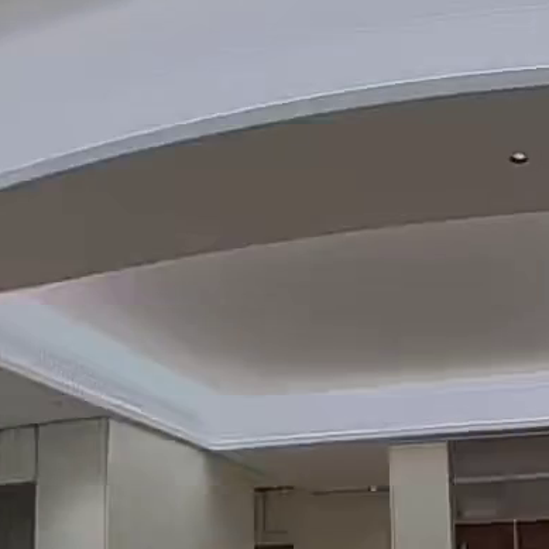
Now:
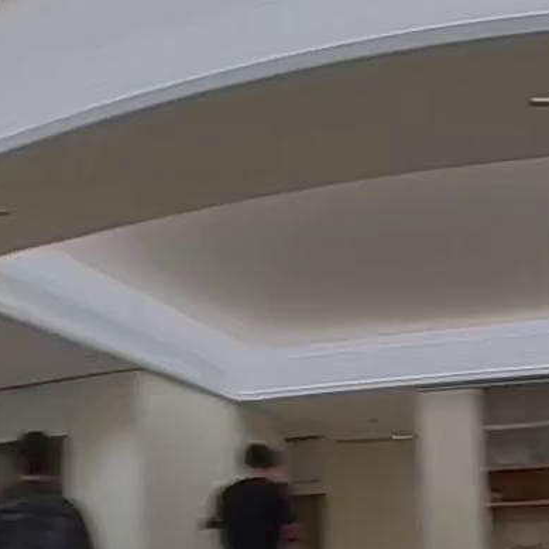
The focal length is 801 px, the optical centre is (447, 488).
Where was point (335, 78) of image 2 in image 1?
[298, 129]
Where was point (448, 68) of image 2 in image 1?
[411, 121]
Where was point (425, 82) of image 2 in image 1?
[389, 135]
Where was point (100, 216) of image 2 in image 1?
[69, 263]
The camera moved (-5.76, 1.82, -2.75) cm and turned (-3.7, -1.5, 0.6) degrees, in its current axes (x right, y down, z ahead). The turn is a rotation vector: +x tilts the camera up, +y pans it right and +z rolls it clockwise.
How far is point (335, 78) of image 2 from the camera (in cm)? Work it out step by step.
In image 1: (298, 129)
Lens distortion: too large to triangulate
Depth ~ 195.8 cm
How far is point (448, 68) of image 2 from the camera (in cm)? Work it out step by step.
In image 1: (411, 121)
Lens distortion: too large to triangulate
Depth ~ 193.0 cm
